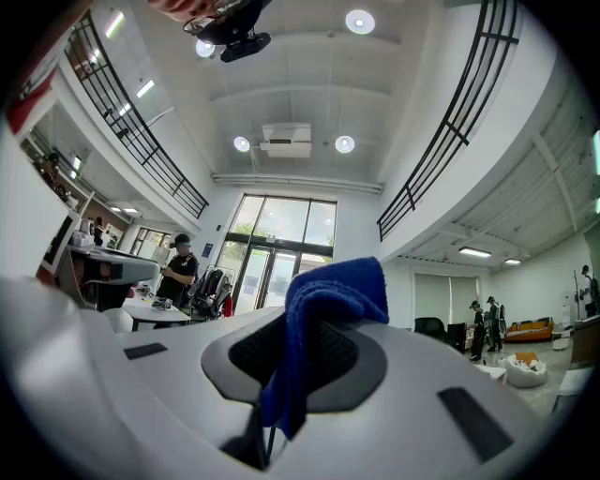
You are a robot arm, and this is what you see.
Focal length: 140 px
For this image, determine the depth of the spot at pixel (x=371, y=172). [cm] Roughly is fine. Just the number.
453
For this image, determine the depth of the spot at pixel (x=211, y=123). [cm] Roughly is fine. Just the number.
382
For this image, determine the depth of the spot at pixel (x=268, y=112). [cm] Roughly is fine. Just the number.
348
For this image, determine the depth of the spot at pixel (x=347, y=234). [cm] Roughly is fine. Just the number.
413
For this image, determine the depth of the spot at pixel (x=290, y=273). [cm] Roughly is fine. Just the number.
409
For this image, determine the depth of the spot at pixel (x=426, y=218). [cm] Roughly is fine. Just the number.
189
